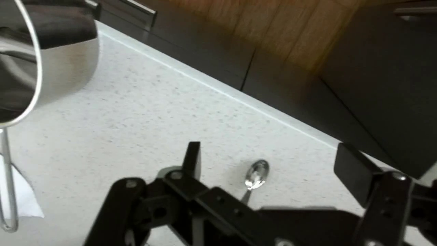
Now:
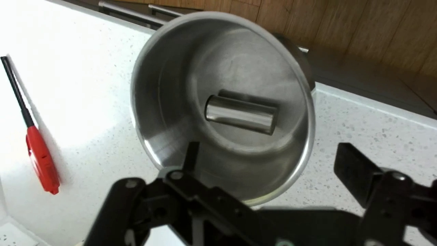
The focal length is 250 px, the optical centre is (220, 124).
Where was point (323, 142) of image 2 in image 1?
[116, 84]
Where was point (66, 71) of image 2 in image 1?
out of view
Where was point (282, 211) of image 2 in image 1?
on the gripper
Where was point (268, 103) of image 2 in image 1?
hidden
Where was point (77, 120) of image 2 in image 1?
out of view
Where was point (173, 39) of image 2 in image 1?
out of view
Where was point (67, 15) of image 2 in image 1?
out of view
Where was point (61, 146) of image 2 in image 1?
out of view
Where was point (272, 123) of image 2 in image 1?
hidden
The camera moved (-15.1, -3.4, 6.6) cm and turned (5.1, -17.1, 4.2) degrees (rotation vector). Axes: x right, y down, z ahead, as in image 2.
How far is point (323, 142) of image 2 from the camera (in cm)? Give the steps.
In image 1: (116, 84)
Lens distortion: small
With the camera's turn undone = (116, 84) rotated by (-5.1, 17.1, -4.2) degrees = (195, 113)
Disparity in x = 195 − 323 = -128 px
Pixels from centre = 195 − 220 = -25 px
Depth = (focal length × move right − pixels from centre × move ahead) / disparity = (250 × (-15.1) − (-25) × 6.6) / (-128) = (-3775 − (-165)) / (-128) = -3610 / (-128) = 28.2 cm
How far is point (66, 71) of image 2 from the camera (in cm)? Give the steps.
In image 1: out of view, so can't triangulate
Depth ≈ 41.4 cm
